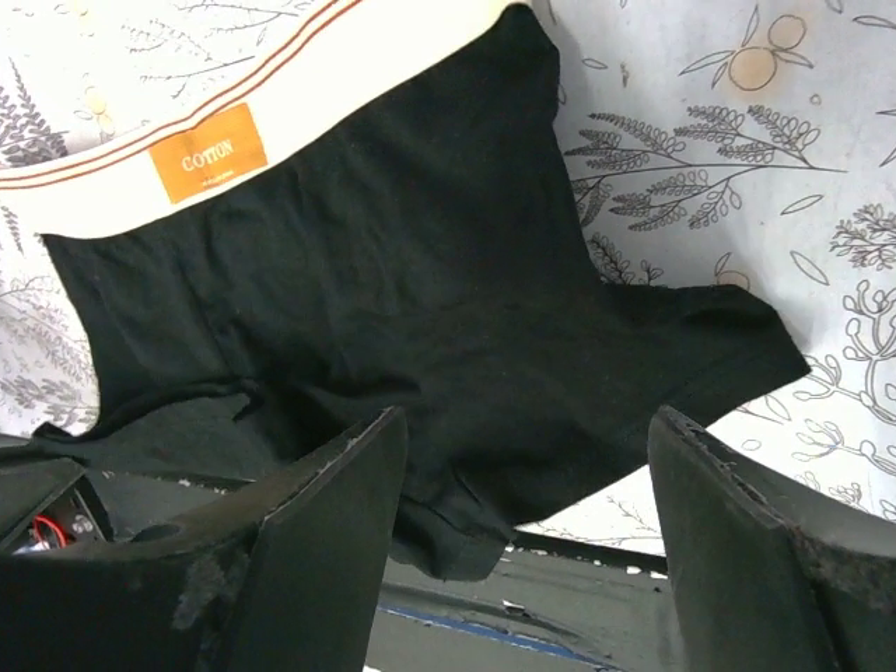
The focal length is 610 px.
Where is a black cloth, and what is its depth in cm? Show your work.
Location: (380, 280)
Endpoints: (304, 148), (538, 520)
Size in the image = √((538 − 304)² + (520 − 148)²) = 439 px
Actual size ≈ 16.3 cm
Distance = focal length × actual size / size in the image = 610 × 16.3 / 439 = 22.6 cm
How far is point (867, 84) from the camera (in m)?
0.149
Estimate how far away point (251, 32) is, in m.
0.209
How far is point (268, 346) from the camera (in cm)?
26.4
